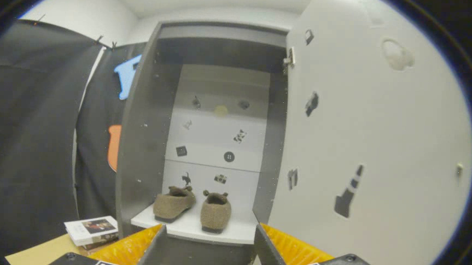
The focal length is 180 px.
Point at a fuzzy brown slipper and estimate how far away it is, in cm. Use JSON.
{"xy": [216, 211], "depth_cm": 39.1}
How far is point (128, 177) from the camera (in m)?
0.385
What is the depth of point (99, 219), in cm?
67.8
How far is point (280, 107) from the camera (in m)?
0.434
